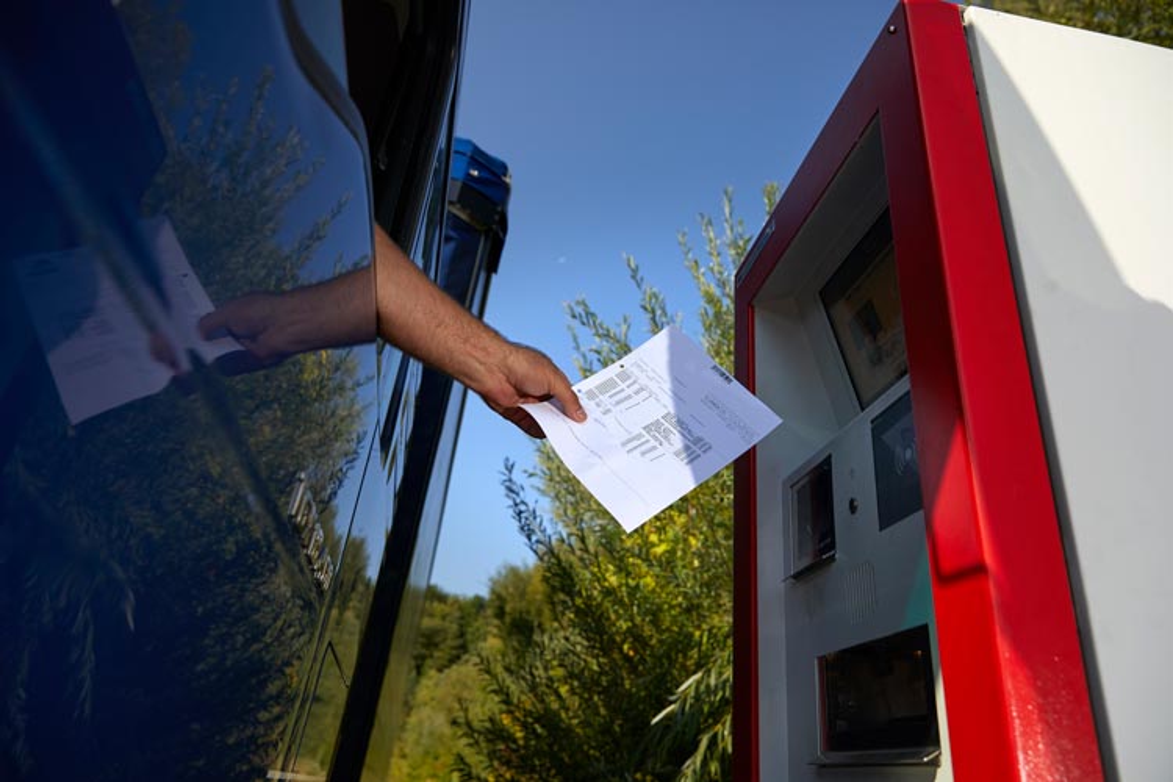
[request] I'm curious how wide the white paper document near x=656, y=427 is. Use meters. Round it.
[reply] 0.2
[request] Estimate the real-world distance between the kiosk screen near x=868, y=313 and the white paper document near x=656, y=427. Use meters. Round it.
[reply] 0.4
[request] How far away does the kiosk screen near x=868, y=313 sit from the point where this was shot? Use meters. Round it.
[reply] 1.7
